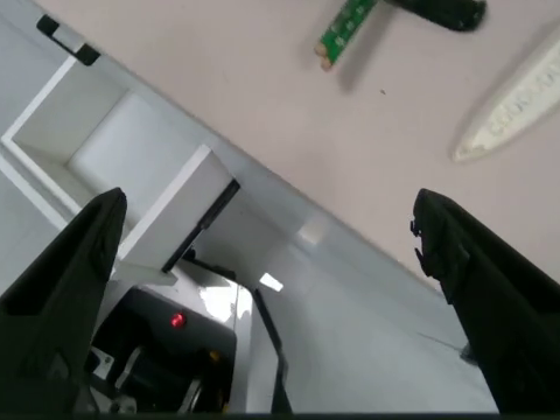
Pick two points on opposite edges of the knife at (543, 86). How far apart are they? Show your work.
True size ~ 2.8 cm
Edges: (520, 63), (559, 102)
Size in the image = sqrt((559 - 520)**2 + (102 - 63)**2) = 55 px
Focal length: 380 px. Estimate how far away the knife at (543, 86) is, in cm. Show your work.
Distance from the camera = focal length * true size / size in the image = 380 * 2.8 / 55 = 19.3 cm
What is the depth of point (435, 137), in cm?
20.4
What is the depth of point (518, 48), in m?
0.207
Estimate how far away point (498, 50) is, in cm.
20.9
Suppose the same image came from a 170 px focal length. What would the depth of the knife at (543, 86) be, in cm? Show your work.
Distance from the camera = focal length * true size / size in the image = 170 * 2.8 / 55 = 8.7 cm
